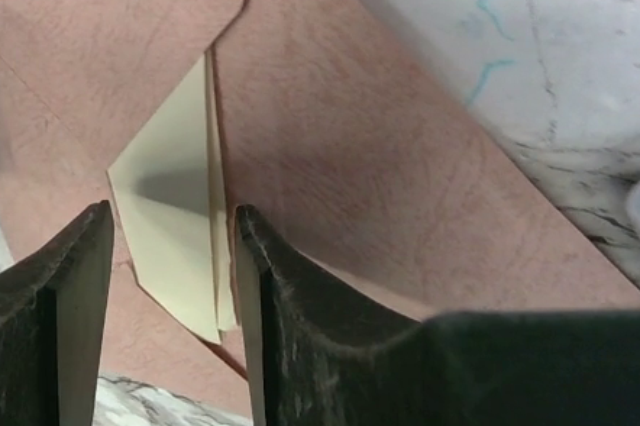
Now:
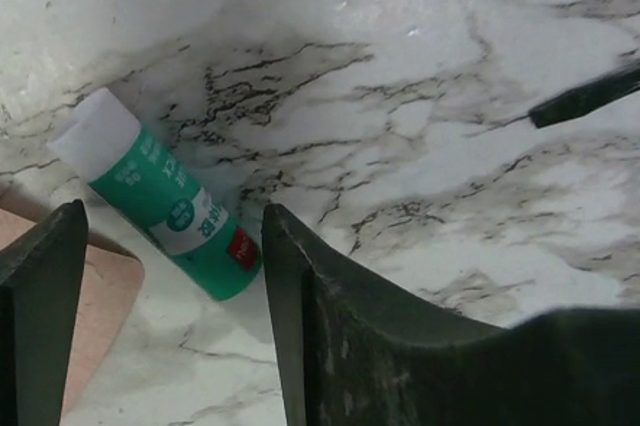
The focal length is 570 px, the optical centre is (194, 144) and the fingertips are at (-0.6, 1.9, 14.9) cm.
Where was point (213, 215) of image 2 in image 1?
out of view
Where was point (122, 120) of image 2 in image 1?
out of view
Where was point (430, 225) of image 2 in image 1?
out of view
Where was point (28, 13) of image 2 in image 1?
out of view
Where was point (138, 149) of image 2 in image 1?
out of view
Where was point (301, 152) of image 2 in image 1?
out of view
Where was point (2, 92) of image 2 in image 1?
[567, 105]
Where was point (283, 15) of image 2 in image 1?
out of view
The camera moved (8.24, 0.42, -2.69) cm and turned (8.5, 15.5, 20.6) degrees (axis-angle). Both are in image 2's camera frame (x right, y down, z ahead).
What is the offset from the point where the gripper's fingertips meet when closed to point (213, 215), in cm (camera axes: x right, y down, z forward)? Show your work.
Match in image 1: out of view, so can't triangulate
Depth: about 13.8 cm
Right of the camera = (x - centre x) * depth / focal length = (213 - 194) * 13.8 / 570 = 0.5 cm
Down from the camera = (y - centre y) * depth / focal length = (215 - 144) * 13.8 / 570 = 1.7 cm
From the fingertips = (right, down, depth) - fingertips = (0.5, 1.7, 13.8) - (-0.6, 1.9, 14.9) = (1.1, -0.2, -1.1) cm
Between the fingers? yes
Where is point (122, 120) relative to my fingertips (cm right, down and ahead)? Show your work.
Match in image 1: out of view, so can't triangulate
Depth: about 13.0 cm
Right of the camera = (x - centre x) * depth / focal length = (122 - 194) * 13.0 / 570 = -1.6 cm
Down from the camera = (y - centre y) * depth / focal length = (120 - 144) * 13.0 / 570 = -0.5 cm
From the fingertips = (right, down, depth) - fingertips = (-1.6, -0.5, 13.0) - (-0.6, 1.9, 14.9) = (-1.0, -2.4, -1.9) cm
Between the fingers? no
